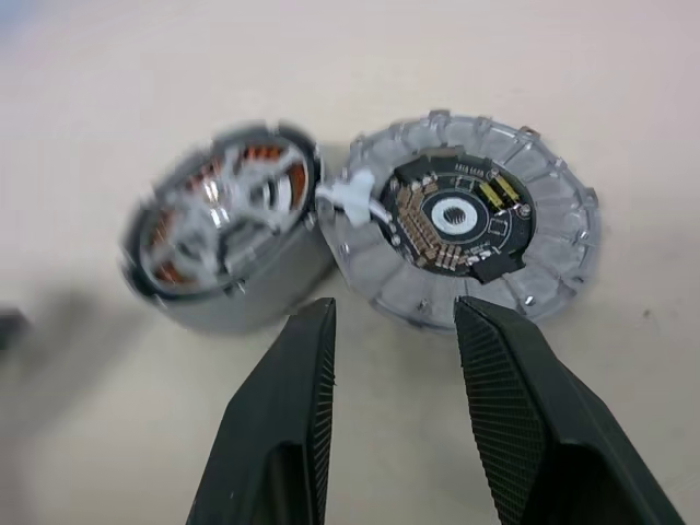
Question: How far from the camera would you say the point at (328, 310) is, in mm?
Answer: 91 mm.

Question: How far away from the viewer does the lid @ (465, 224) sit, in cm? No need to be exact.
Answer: 14 cm.

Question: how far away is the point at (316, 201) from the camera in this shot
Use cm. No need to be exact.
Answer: 14 cm.

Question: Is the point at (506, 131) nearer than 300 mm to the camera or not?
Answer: Yes.

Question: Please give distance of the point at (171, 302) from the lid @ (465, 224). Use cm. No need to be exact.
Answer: 10 cm.

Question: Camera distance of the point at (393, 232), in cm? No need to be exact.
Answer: 14 cm.

